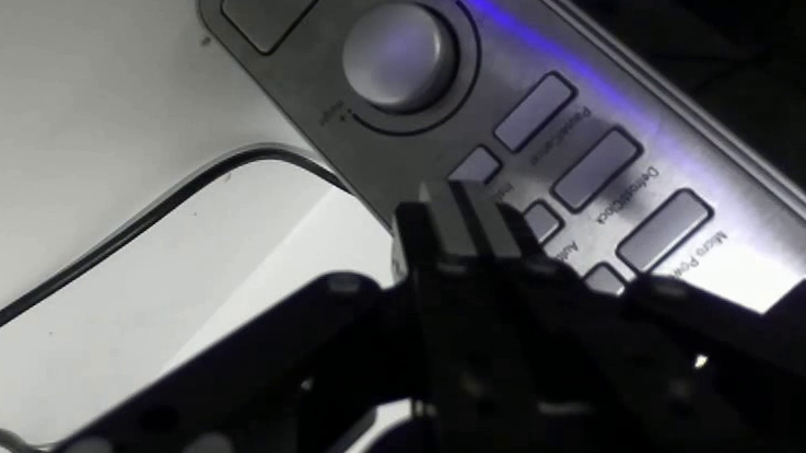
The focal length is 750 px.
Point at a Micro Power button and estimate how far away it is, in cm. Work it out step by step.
Pixel: (664, 230)
Edges: (627, 263), (699, 198)
Size in the image = sqrt((699 - 627)^2 + (263 - 198)^2) = 97 px
Physical size ≈ 2.3 cm
Distance from the camera = focal length * physical size / size in the image = 750 * 2.3 / 97 = 17.8 cm
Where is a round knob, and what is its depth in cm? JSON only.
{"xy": [398, 59], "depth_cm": 21.0}
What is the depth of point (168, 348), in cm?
56.5
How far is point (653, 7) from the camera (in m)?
0.192
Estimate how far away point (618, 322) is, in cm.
10.5
